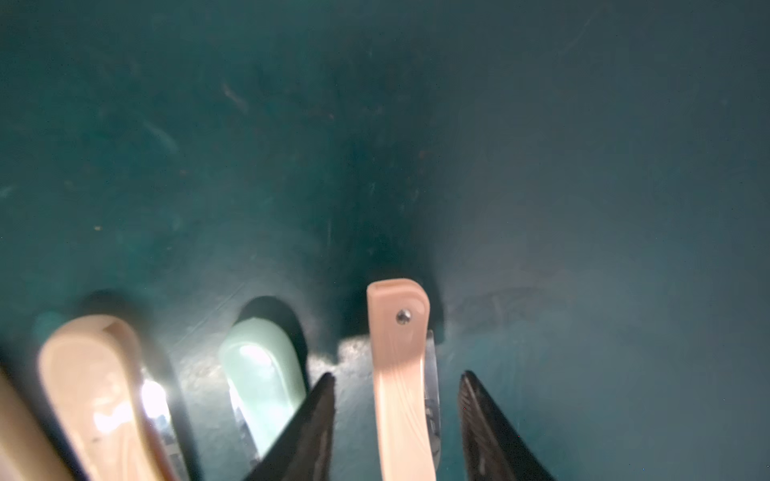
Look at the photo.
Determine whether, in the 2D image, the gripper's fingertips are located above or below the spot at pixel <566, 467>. above
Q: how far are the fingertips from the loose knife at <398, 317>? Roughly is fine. ~3 cm
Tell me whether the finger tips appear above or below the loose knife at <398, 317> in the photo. below
